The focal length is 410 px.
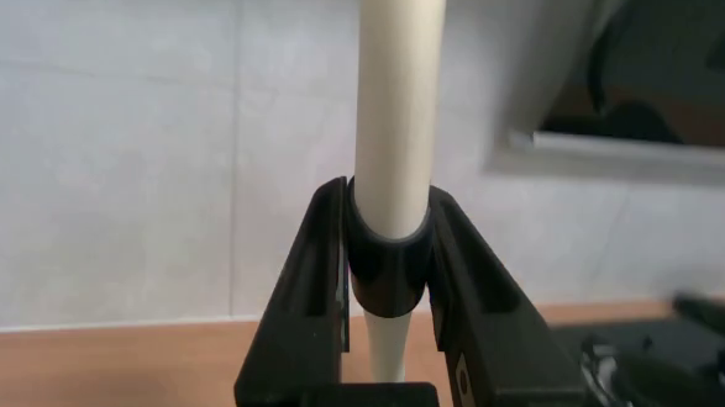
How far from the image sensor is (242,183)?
1.598ft

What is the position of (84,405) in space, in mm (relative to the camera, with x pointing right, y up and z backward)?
(-308, -224, -427)

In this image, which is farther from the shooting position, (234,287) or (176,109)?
(234,287)

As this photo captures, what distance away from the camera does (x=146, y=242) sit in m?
0.49

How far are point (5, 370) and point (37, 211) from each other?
194mm

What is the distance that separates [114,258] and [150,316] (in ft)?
0.33

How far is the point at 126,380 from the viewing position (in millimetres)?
463

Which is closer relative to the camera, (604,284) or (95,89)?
(95,89)

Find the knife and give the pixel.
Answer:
(395, 98)

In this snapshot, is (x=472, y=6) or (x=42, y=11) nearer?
(x=42, y=11)

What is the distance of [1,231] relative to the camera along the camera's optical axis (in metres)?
0.43

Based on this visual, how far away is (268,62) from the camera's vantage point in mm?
433

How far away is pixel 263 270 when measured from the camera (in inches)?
21.12

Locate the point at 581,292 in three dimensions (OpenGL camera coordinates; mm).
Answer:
(395, -162, -727)

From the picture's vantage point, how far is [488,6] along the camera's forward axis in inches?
18.37

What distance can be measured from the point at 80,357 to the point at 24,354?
0.06 meters

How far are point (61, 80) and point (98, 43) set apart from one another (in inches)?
2.13

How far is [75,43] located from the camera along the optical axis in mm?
378
